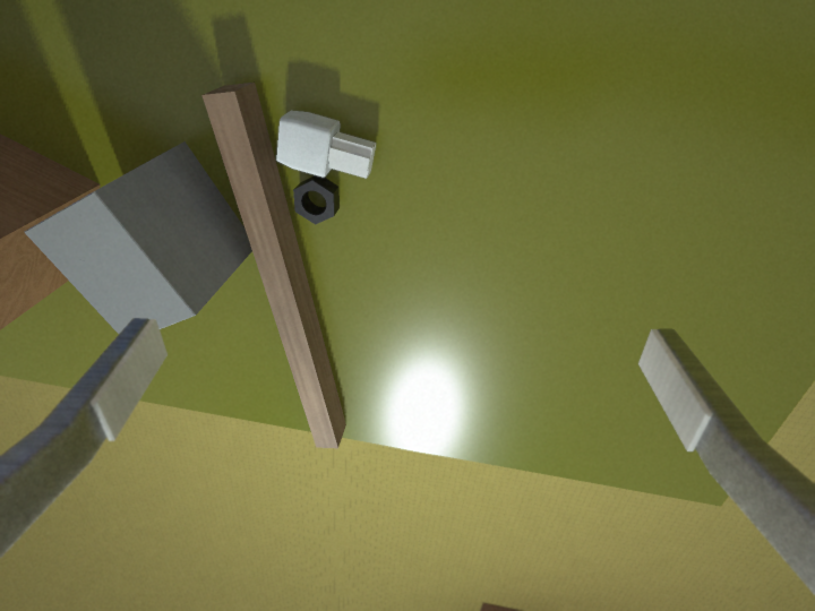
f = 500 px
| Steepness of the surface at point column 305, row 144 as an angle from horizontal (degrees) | 0 |
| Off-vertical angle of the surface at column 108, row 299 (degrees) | 90 |
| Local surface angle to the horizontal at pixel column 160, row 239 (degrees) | 90 |
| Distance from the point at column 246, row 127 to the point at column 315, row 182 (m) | 0.03 |
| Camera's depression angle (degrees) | 55 |
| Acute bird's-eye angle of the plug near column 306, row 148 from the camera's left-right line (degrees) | 13 |
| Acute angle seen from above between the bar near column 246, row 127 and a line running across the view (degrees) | 83 |
